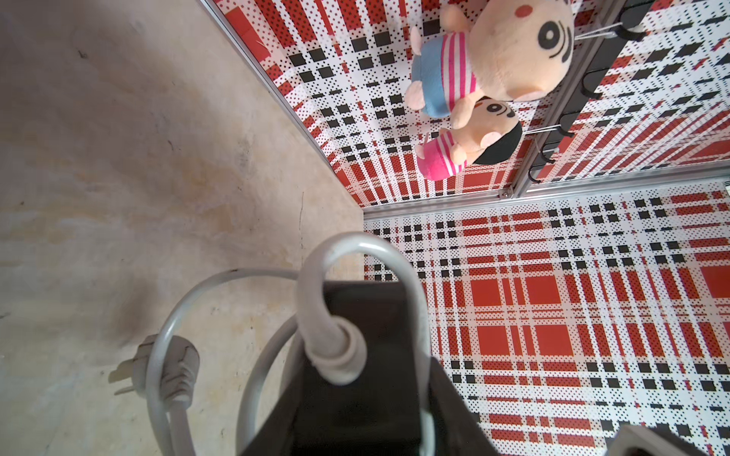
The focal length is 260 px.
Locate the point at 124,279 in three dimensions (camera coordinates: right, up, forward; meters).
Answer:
(-0.173, -0.036, 0.181)

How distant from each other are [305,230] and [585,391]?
731mm

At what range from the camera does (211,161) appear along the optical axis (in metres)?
0.264

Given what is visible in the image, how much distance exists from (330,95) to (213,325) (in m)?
0.389

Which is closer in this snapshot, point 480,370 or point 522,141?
point 522,141

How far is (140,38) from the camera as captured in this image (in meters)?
0.207

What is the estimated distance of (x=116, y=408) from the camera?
0.557 feet

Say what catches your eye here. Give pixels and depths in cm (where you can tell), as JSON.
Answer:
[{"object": "cord", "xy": [351, 241]}, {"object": "plug", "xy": [165, 367]}, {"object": "strip", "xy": [363, 308], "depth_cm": 8.0}]

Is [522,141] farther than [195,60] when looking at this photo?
Yes

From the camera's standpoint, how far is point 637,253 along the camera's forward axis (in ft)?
2.139

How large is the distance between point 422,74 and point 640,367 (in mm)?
786

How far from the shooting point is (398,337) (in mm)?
76

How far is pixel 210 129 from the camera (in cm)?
26.6

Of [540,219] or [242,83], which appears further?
[540,219]

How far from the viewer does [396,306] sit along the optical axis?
0.266 ft

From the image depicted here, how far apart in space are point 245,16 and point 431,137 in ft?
1.249

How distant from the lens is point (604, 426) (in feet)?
1.887

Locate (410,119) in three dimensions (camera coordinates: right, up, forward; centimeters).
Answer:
(8.3, 19.9, 51.3)
